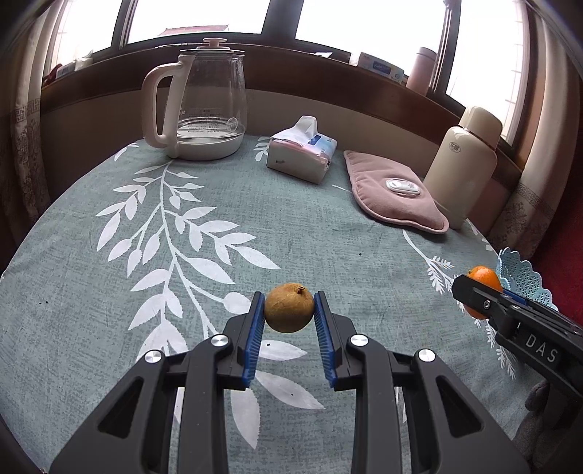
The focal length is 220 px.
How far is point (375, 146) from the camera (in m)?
0.524
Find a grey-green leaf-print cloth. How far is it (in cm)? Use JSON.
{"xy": [152, 249], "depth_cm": 17.7}
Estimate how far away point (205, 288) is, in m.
0.165
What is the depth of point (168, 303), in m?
0.146
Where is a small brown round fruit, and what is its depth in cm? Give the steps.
Pixel: (288, 311)
Edges: (288, 282), (288, 332)
Size in the image = 332 - 282 = 50 px
Actual size ≈ 2.7 cm
Distance = focal length * actual size / size in the image = 220 * 2.7 / 50 = 11.9 cm
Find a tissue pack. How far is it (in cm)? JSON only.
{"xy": [300, 152], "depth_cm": 31.5}
